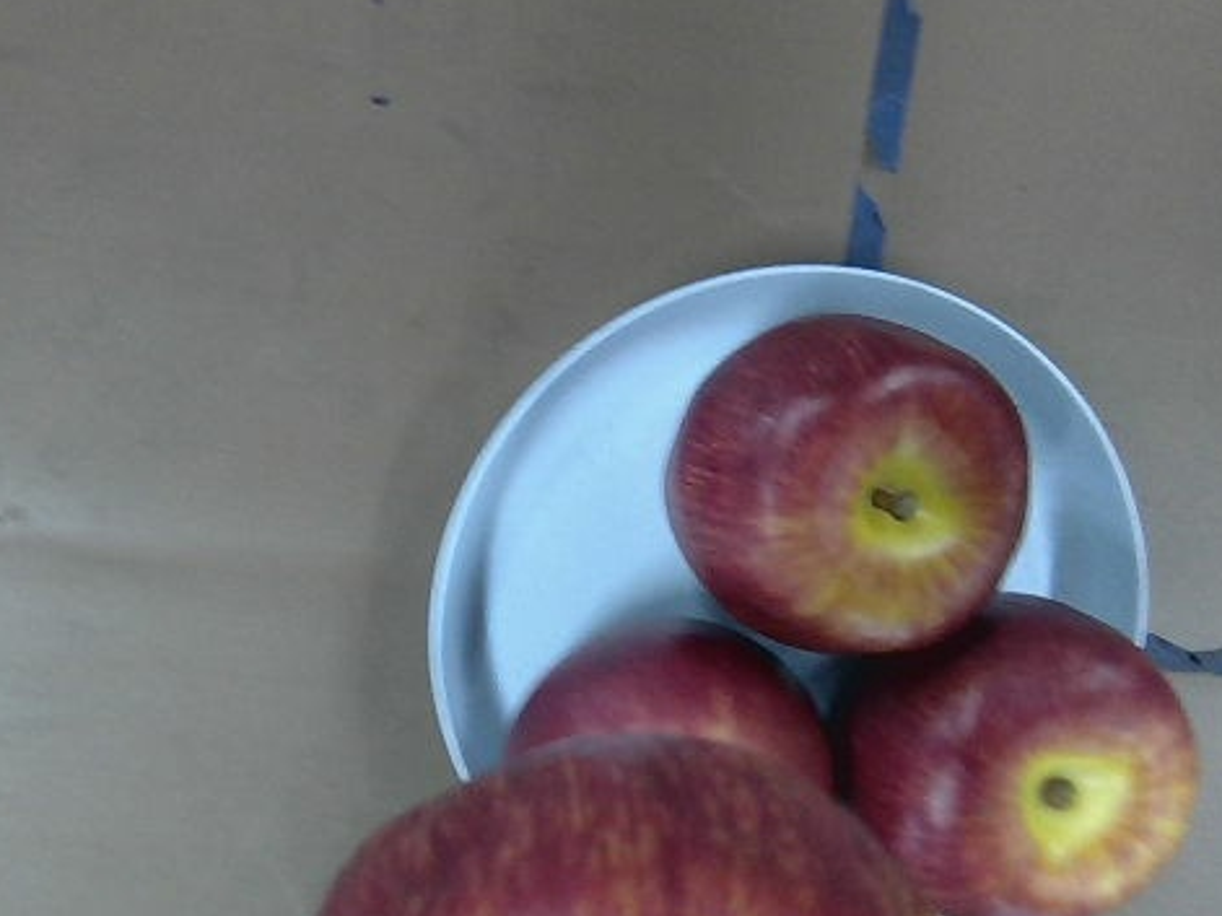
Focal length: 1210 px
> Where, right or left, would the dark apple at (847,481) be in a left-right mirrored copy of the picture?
left
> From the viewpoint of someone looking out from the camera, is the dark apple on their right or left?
right
